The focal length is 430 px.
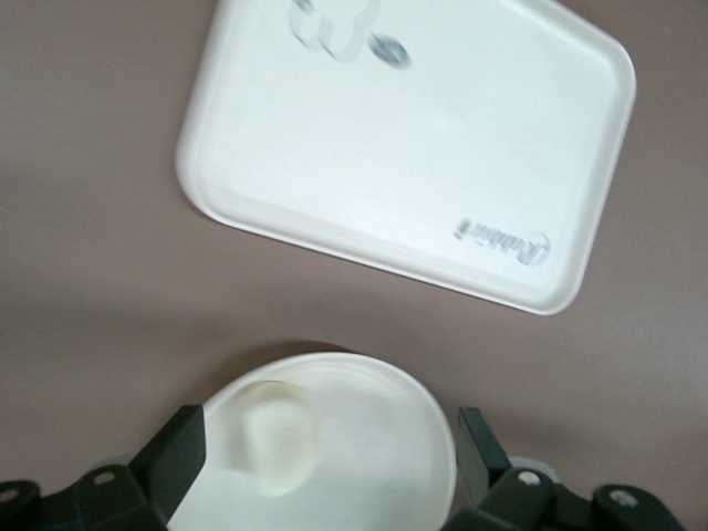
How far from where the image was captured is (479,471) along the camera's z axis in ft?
0.400

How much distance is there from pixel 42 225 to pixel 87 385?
92 mm

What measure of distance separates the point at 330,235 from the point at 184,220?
0.088 meters

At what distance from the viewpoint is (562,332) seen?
1.158 ft

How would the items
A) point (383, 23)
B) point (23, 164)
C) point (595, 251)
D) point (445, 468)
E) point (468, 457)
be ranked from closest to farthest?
point (468, 457) → point (23, 164) → point (383, 23) → point (445, 468) → point (595, 251)

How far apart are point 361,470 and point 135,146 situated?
254mm

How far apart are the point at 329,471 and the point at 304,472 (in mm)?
24

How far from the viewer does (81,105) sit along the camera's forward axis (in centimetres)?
22.6

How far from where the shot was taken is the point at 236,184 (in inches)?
9.92

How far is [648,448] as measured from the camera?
40.4 cm

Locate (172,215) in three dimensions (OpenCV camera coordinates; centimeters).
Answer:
(-10.7, -3.2, 24.6)

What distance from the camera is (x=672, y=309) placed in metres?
0.394

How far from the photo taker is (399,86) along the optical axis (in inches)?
11.01

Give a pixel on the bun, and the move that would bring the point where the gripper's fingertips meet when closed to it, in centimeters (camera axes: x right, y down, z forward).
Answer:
(277, 438), offset (-4.0, 4.4, 10.5)

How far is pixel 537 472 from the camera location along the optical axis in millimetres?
106

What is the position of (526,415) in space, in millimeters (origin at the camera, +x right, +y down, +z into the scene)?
(138, 119, 349)

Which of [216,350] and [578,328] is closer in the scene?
[216,350]

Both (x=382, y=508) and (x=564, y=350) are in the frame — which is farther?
(x=564, y=350)

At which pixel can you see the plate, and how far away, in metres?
(382, 443), 0.302 metres
